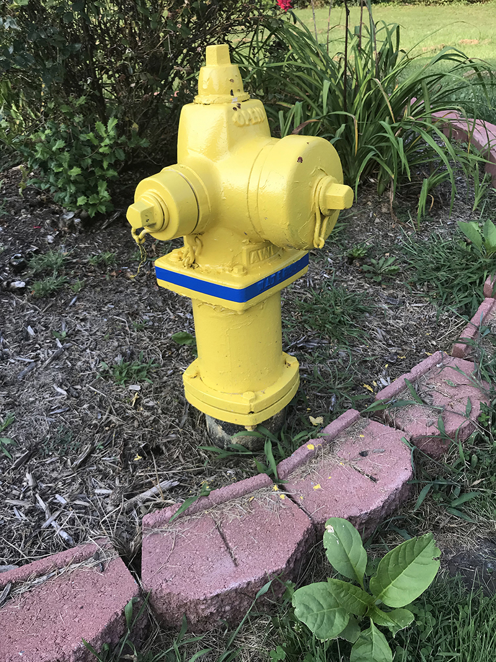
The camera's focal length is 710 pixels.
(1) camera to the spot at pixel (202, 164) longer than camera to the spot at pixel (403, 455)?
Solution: No.
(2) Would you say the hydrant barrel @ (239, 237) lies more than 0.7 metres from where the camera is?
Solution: Yes.
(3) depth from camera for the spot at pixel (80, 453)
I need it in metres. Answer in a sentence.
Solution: In camera coordinates, the spot at pixel (80, 453) has a depth of 1.72 metres.
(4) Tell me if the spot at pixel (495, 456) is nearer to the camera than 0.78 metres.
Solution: No.
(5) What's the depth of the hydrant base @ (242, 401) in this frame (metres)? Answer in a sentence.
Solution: The camera sees the hydrant base @ (242, 401) at a depth of 1.61 metres.
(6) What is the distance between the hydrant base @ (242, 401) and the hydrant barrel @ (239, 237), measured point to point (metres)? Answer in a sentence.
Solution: The actual distance between the hydrant base @ (242, 401) and the hydrant barrel @ (239, 237) is close to 0.39 metres.
